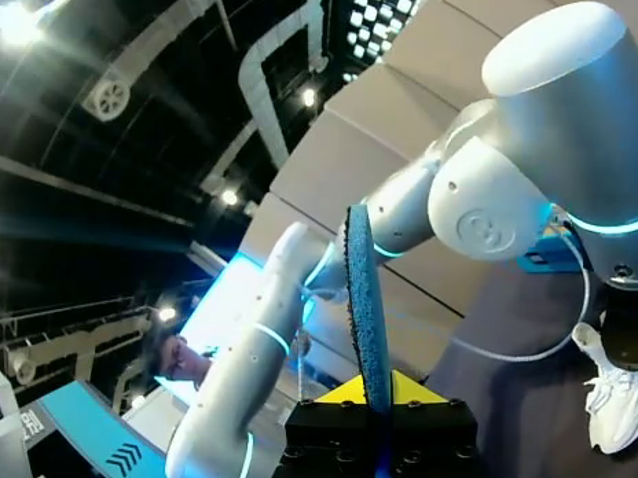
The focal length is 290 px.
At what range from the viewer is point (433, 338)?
1939 millimetres

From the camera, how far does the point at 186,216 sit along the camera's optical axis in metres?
5.76

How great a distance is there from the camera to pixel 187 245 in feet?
19.27

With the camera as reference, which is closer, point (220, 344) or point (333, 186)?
point (220, 344)

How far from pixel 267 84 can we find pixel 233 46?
4.365 feet

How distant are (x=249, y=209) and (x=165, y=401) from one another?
14.980 ft

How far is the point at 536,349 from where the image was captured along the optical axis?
47.3 cm

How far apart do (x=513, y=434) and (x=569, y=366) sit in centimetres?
18.5

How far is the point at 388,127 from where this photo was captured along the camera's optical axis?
185.2cm

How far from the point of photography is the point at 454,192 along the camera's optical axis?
184 millimetres

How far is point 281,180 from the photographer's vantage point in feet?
6.52

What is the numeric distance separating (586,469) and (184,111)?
5404 mm

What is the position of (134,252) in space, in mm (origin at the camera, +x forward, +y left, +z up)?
(4497, 3408, -137)

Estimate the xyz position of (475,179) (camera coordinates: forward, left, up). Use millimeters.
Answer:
(168, -100, 42)

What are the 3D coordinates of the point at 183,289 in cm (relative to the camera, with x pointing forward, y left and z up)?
(595.2, 309.0, -102.3)

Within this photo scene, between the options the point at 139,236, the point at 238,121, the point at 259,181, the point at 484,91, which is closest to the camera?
the point at 484,91

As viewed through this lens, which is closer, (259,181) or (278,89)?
(278,89)

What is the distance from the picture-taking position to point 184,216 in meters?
5.74

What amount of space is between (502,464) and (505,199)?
55.4 cm

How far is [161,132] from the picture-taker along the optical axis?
4.03m

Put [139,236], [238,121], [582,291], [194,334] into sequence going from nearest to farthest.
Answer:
[582,291], [194,334], [139,236], [238,121]

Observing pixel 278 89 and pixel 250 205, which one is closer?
pixel 278 89

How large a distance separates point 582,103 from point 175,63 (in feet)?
15.29
